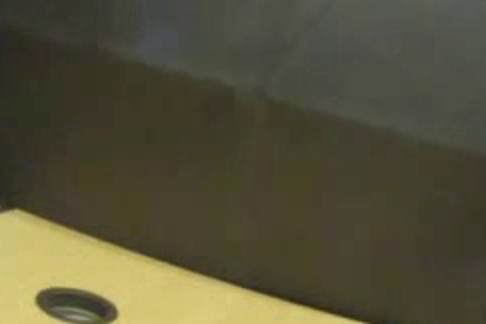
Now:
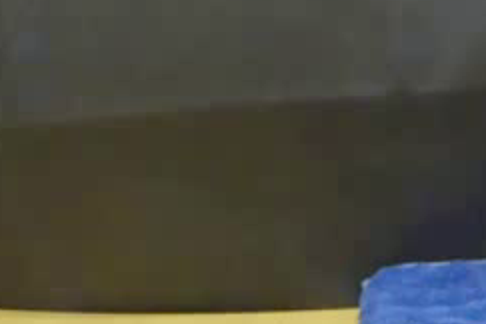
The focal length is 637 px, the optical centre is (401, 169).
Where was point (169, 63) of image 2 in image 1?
[452, 98]
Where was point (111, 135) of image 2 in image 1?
[370, 143]
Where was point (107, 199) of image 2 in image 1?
[337, 198]
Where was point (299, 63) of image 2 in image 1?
out of view
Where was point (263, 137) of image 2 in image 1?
out of view
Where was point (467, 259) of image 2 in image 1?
out of view
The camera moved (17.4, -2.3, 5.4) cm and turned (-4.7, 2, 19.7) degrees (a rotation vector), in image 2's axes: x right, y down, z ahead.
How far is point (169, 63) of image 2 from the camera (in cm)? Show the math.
In image 1: (452, 98)
Lens distortion: too large to triangulate
Estimated depth ≈ 46.9 cm
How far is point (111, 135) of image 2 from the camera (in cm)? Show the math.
In image 1: (370, 143)
Lens distortion: too large to triangulate
Estimated depth ≈ 47.2 cm
